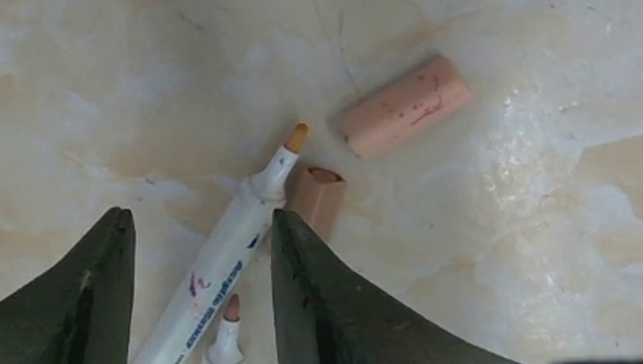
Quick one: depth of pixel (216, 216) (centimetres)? 19.1 cm
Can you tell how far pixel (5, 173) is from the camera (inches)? 7.8 in
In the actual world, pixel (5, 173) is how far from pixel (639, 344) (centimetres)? 17.8 cm
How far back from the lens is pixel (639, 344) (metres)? 0.181 m
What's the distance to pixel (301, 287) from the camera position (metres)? 0.102 m
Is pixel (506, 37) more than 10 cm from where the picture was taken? yes
